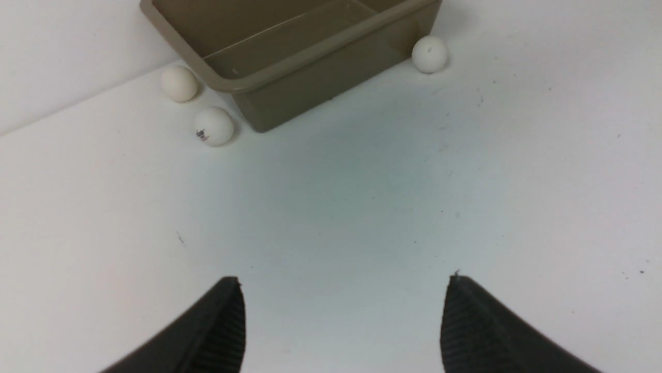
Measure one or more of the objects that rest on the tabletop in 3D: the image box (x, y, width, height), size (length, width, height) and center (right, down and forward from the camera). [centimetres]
- white ball: [194, 107, 40, 39], [3.7, 2.2, 3.9], [-11.7, -5.7, 48.0] cm

